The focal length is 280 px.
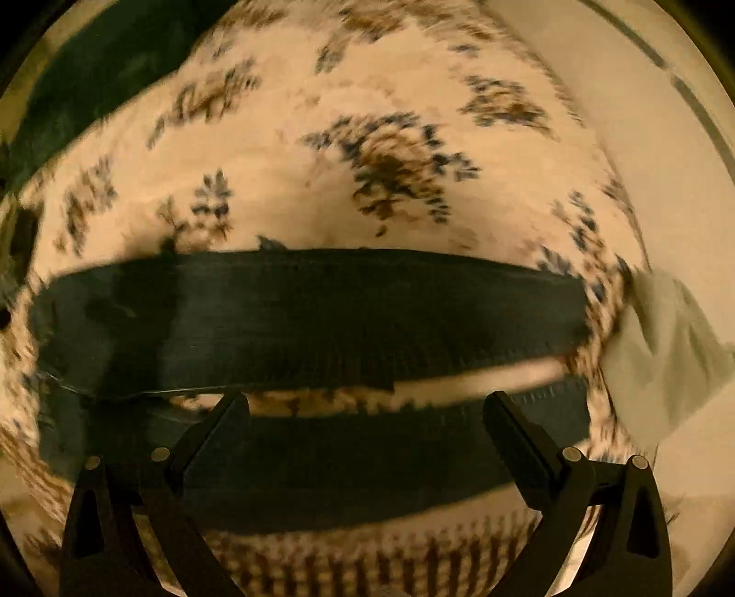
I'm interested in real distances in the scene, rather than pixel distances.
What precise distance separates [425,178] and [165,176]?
22.4cm

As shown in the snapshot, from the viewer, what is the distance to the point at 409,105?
0.208 meters

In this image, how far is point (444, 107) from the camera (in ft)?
0.699

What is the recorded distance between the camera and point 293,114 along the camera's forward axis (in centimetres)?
19.6

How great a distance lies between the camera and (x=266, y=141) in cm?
19.0

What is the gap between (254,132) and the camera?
19.0 cm

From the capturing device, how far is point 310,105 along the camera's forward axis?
0.653 ft

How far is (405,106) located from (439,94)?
0.051 m

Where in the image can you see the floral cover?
[322, 183]

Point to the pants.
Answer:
(313,312)

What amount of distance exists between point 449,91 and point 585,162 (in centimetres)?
18.9

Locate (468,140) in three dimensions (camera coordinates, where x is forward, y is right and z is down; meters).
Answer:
(0.207, 0.092, -0.153)

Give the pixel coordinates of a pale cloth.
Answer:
(662, 349)

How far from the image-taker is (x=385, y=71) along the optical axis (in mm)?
217

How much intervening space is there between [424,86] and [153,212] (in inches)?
11.16

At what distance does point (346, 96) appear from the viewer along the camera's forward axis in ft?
0.671

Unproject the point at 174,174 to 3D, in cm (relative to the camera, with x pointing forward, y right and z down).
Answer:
(17.8, -16.5, -11.7)
